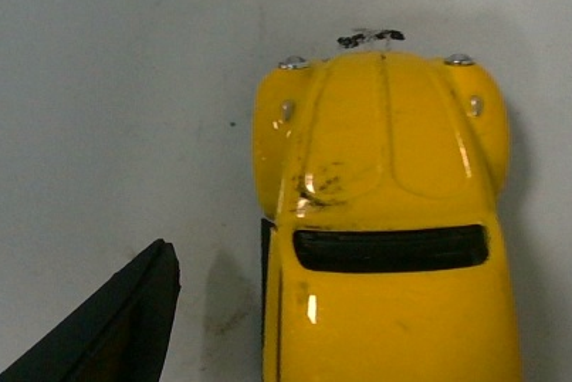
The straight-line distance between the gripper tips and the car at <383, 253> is 0.015m.
